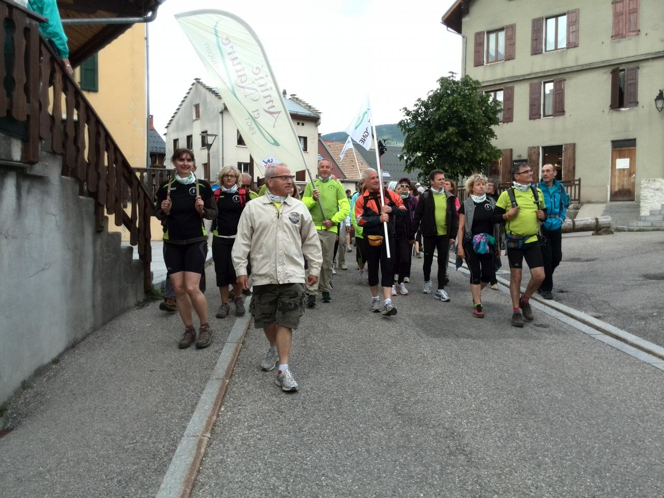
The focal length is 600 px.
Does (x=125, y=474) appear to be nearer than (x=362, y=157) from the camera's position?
Yes

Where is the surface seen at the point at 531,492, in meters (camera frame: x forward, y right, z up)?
(3.20, 1.06, -1.30)

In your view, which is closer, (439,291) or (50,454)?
(50,454)

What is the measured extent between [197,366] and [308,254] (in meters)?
1.45

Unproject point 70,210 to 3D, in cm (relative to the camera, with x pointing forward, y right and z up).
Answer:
(583, -255, 37)

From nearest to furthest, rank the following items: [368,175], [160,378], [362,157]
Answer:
1. [160,378]
2. [368,175]
3. [362,157]

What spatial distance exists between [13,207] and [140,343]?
6.52 feet

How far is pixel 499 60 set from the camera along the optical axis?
29438 mm

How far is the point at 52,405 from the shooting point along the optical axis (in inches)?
181

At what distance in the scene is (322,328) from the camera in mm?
6969

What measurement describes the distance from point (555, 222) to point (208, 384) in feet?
18.4

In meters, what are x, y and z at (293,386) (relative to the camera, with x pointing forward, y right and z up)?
(4.68, -0.30, -1.07)

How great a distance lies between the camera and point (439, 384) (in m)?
4.97

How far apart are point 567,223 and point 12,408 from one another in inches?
658

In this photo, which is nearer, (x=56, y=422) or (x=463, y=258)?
(x=56, y=422)

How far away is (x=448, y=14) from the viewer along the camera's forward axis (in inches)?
1204

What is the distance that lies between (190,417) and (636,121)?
85.0ft

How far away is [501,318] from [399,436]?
417 cm

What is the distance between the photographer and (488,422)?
4.16 metres

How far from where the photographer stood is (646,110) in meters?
24.9

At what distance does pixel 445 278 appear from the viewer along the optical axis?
390 inches

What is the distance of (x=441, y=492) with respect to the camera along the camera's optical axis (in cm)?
319

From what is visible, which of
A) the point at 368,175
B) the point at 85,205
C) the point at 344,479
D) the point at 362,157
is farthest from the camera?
the point at 362,157
